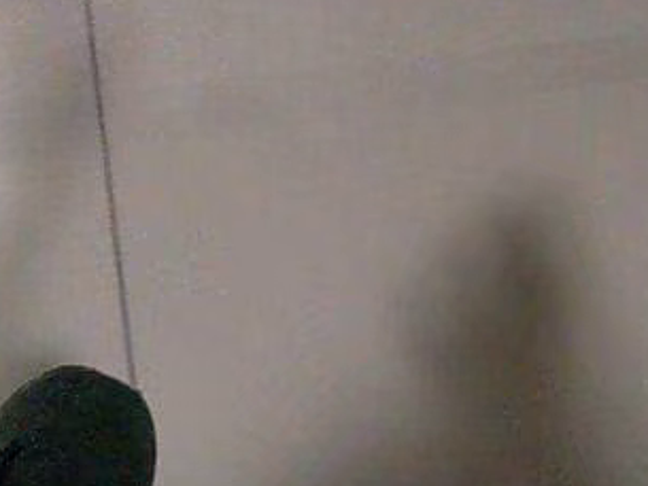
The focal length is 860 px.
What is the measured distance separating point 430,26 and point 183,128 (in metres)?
0.214

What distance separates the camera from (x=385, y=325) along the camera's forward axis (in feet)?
2.092

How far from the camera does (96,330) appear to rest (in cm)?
62.4

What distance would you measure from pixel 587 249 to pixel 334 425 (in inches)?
9.53

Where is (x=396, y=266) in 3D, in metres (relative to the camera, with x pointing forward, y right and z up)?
(0.650, 0.055, -0.018)

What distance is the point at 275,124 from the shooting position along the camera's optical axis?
673 mm

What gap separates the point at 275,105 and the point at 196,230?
0.116 metres

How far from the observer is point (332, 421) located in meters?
0.618

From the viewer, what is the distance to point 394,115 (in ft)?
2.235

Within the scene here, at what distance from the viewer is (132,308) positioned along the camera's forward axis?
2.068 feet

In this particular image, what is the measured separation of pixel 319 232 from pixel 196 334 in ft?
0.393

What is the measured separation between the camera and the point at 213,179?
65.9cm

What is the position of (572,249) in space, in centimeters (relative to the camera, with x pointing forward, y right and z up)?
(66.4, 19.5, -0.5)

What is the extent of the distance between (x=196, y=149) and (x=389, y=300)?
18.6cm

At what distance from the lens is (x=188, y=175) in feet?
2.162

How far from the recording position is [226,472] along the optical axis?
0.604 m

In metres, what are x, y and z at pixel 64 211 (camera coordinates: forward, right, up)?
(0.645, -0.190, 0.022)

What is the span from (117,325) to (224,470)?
130 mm
